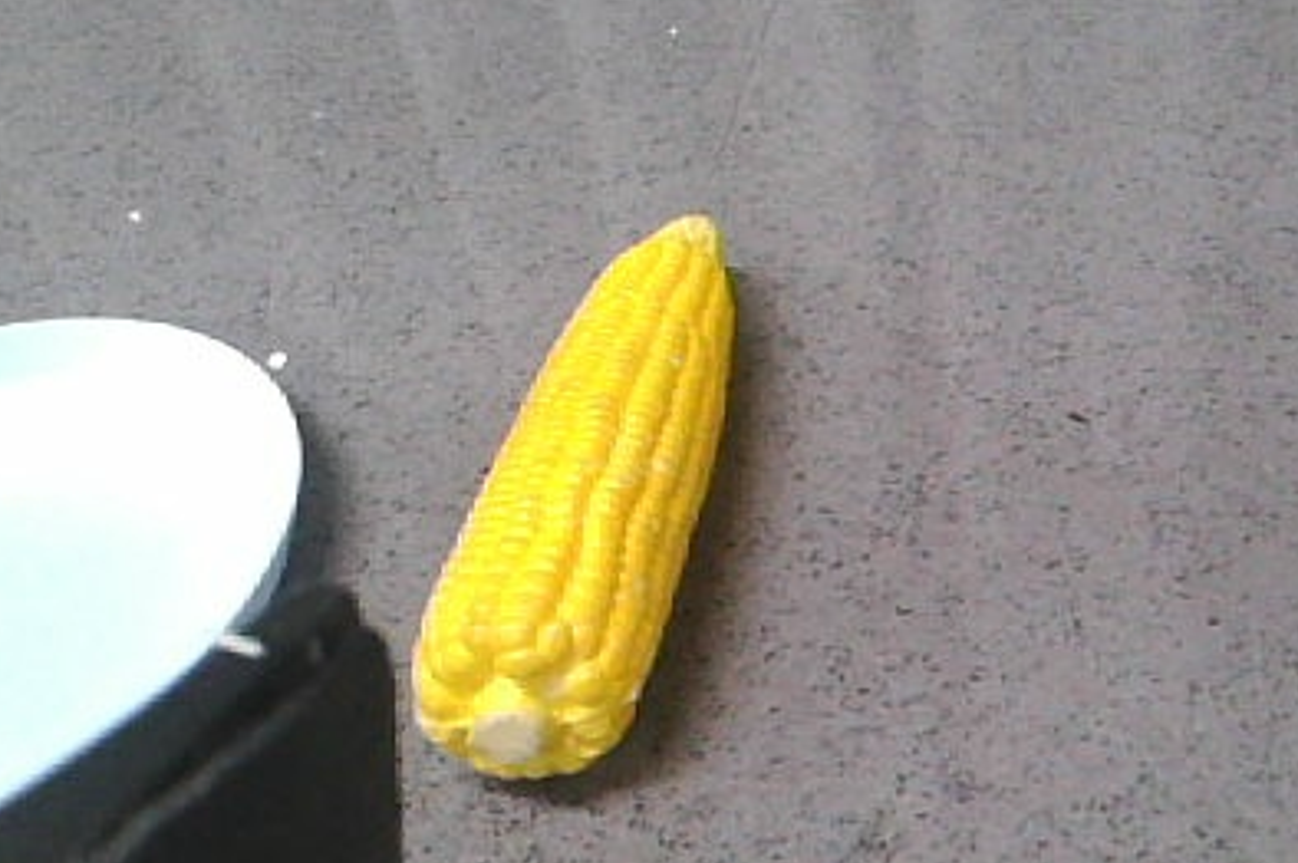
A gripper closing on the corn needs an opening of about 4.5 cm.
